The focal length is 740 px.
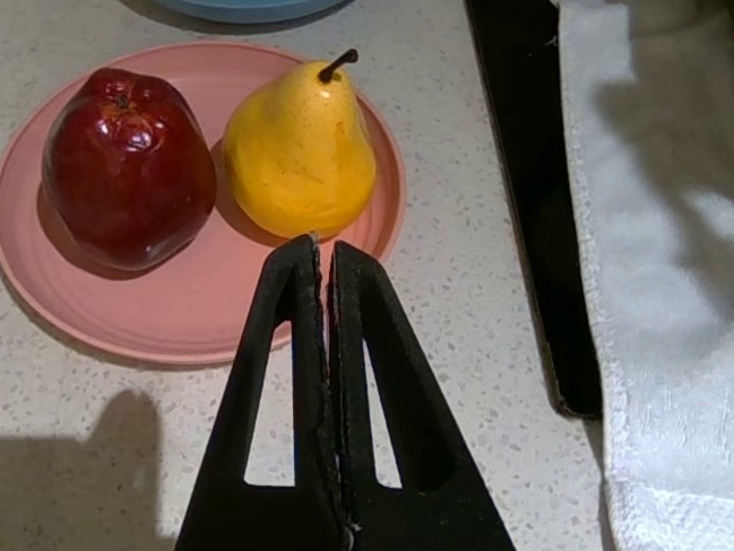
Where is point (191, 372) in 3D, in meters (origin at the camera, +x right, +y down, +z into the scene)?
(-0.079, 0.044, 0.323)

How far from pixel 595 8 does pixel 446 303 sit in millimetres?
232

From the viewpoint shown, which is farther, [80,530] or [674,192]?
[674,192]

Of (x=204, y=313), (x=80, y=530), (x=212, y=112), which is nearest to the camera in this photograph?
(x=80, y=530)

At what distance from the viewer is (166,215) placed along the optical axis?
0.304 meters

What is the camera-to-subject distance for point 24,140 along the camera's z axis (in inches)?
14.23

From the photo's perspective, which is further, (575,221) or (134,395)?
(575,221)

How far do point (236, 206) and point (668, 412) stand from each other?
0.214m

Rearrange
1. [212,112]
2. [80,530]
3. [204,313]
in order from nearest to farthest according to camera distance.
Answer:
1. [80,530]
2. [204,313]
3. [212,112]

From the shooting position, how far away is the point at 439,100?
1.444ft

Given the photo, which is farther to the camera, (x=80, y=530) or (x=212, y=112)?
(x=212, y=112)

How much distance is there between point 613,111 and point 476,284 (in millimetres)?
139

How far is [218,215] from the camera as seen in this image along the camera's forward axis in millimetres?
363

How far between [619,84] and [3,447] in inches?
14.81

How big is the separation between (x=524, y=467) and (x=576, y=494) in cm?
2.2

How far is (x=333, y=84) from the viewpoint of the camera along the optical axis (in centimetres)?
30.6

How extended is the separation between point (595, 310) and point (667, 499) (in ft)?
0.283

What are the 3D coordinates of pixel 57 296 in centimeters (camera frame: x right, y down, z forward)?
(-14.4, 1.0, 32.5)

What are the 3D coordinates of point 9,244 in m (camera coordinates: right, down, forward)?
(-0.169, -0.015, 0.327)

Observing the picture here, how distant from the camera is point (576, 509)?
314 millimetres

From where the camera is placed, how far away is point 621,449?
322 millimetres

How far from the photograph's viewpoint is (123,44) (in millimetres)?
439

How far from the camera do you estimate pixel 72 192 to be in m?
0.290
